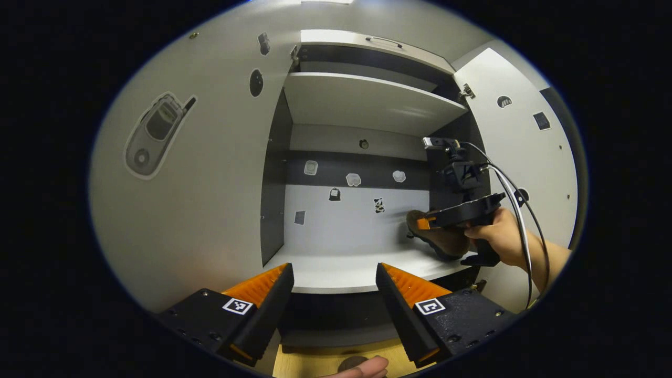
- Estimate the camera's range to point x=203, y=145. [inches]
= 3.4
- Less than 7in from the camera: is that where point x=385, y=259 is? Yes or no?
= no
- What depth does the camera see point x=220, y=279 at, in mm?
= 99
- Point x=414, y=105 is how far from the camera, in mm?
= 353
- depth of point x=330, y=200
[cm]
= 50.4
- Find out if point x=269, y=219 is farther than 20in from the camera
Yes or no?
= no
